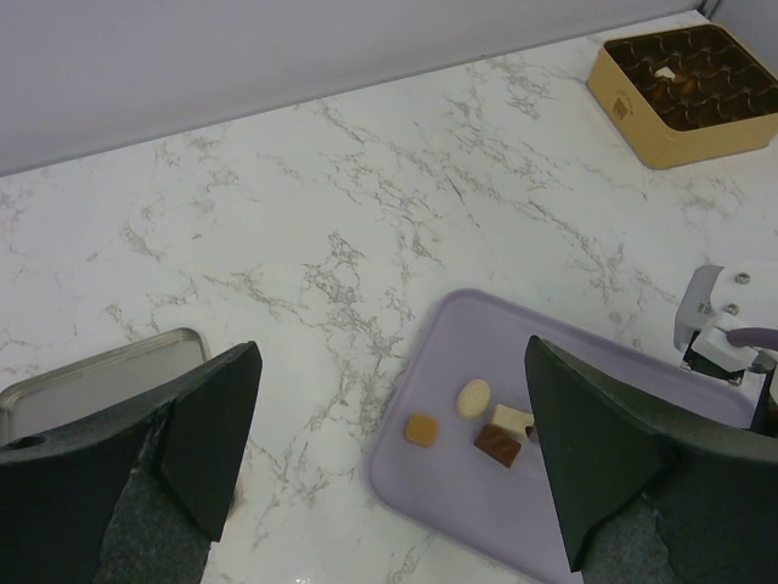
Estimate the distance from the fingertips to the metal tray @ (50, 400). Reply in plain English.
My estimate: 0.428 m.

